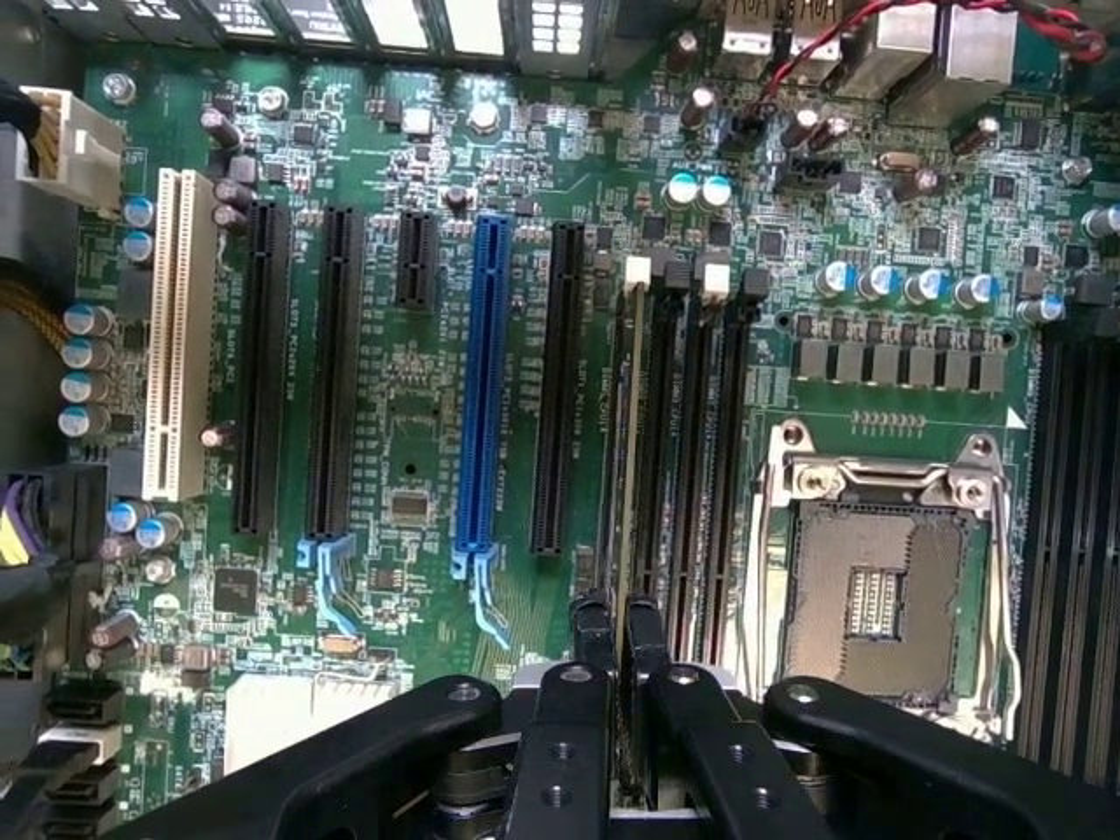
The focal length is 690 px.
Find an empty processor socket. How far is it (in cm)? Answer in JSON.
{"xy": [875, 595], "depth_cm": 19.7}
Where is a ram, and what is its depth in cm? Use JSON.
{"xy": [620, 459], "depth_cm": 19.3}
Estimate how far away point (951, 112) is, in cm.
18.6
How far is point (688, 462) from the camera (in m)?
0.192
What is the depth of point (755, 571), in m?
0.195
